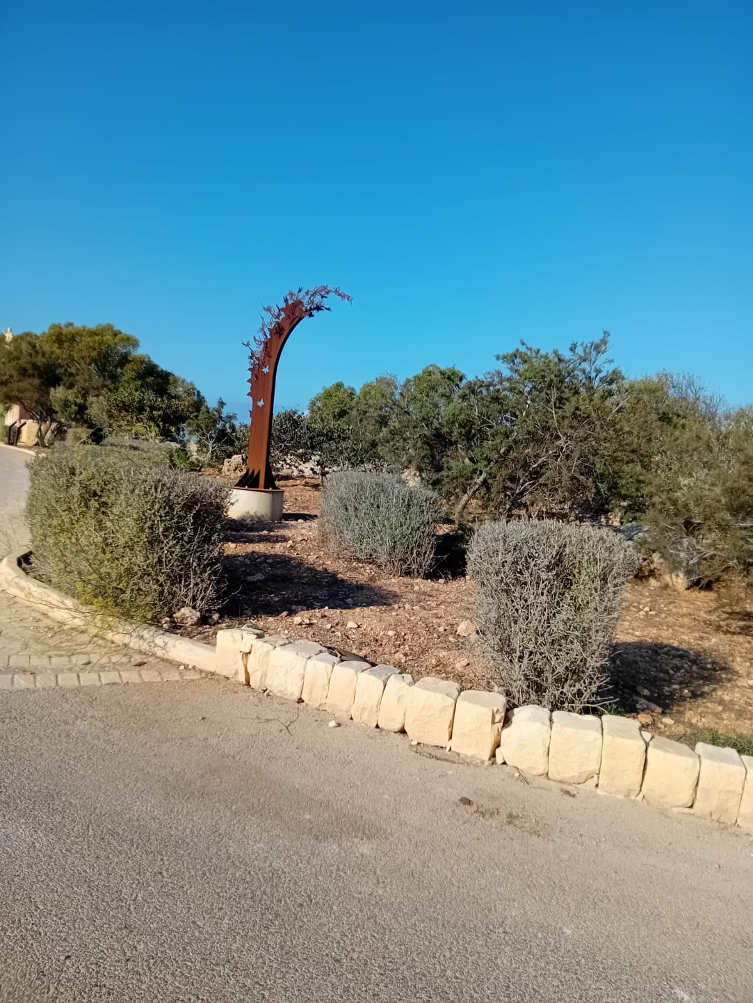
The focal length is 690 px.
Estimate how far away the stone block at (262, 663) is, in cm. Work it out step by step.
Edge pixels: (277, 635), (251, 687)
True size ≈ 38.3 cm
Apparent size = √((277 − 251)² + (687 − 635)²) = 58 px
Depth = focal length × true size ÷ apparent size = 690 × 38.3 ÷ 58 = 455.6 cm
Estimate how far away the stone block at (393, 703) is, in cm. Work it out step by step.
Edge pixels: (401, 674), (388, 731)
True size ≈ 34.2 cm
Apparent size = √((401 − 388)² + (731 − 674)²) = 58 px
Depth = focal length × true size ÷ apparent size = 690 × 34.2 ÷ 58 = 406.9 cm
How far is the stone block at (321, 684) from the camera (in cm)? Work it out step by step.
Edge pixels: (326, 652), (309, 706)
True size ≈ 34.9 cm
Apparent size = √((326 − 309)² + (706 − 652)²) = 57 px
Depth = focal length × true size ÷ apparent size = 690 × 34.9 ÷ 57 = 422.5 cm
